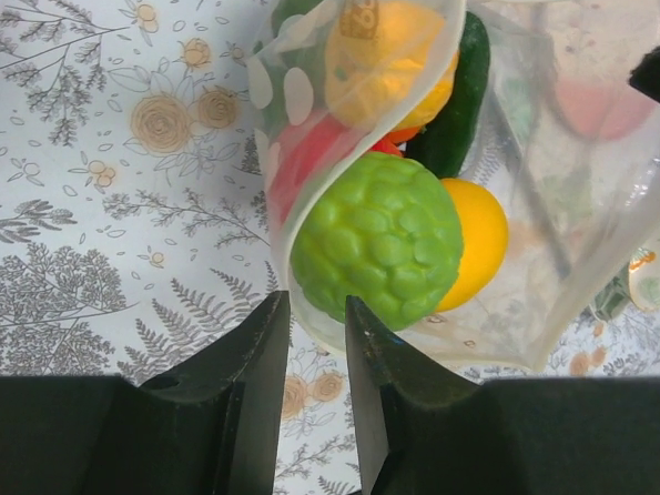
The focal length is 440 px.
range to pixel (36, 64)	10.2 inches.
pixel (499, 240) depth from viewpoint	9.4 inches.
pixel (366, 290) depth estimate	6.4 inches.
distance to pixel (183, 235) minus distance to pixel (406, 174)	5.6 inches.
